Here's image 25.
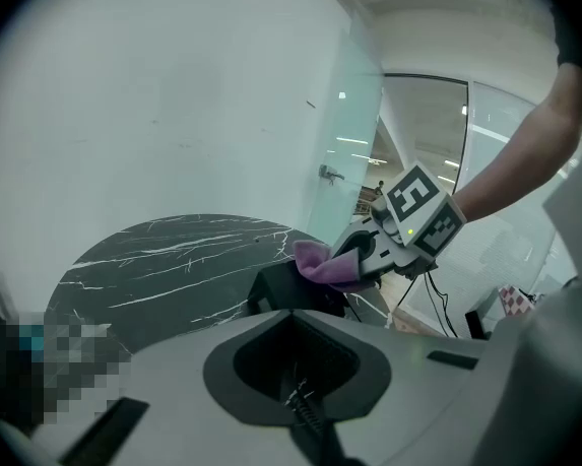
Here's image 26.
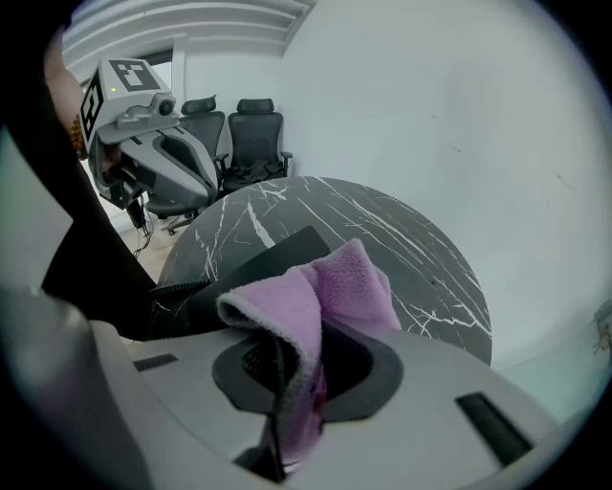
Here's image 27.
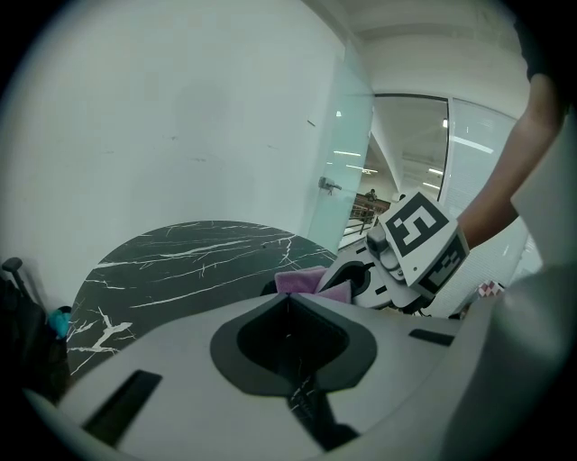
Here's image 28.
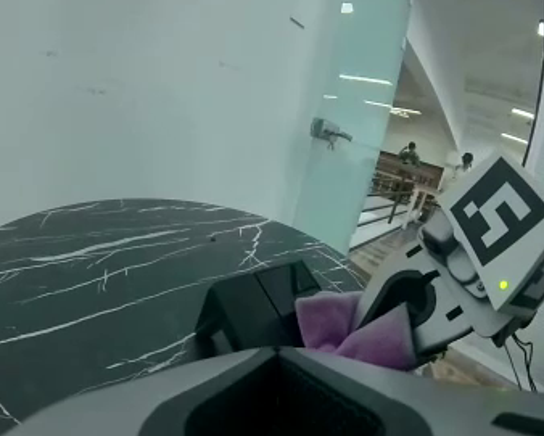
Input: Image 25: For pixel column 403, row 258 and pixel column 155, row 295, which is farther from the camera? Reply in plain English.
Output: Farther: pixel column 155, row 295
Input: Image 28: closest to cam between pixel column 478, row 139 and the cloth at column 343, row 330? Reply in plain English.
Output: The cloth at column 343, row 330 is nearer.
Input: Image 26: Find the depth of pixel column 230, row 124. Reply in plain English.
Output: Roughly 101.2 centimetres from the viewpoint.
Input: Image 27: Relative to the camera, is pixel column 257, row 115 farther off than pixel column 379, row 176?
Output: No.
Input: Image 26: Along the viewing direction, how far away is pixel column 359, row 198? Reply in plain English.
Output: Around 47.5 centimetres.
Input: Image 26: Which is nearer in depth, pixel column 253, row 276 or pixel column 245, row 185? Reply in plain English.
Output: It's pixel column 253, row 276.
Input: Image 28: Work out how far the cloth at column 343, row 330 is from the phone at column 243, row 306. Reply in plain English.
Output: It's about 9.2 centimetres.
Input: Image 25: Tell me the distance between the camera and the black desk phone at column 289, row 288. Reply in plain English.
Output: That's 20.2 centimetres.
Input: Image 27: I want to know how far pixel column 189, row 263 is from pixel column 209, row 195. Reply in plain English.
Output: Best guess: 38.5 centimetres.
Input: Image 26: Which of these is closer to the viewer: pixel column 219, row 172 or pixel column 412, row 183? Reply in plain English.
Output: Looks like pixel column 412, row 183.
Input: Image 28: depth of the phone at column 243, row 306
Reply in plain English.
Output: Looks like 19.9 centimetres.
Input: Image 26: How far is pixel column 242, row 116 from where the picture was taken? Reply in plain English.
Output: I'd estimate 100.6 centimetres.
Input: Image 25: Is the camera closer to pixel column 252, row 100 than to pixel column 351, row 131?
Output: Yes.
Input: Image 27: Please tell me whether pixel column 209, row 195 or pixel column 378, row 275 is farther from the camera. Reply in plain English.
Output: pixel column 209, row 195
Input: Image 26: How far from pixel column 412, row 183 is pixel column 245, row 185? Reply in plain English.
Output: It's about 108.2 centimetres.
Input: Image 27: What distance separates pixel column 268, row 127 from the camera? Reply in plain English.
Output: 64.1 centimetres from the camera.
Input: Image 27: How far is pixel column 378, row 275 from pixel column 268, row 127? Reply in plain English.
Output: Around 82.1 centimetres.
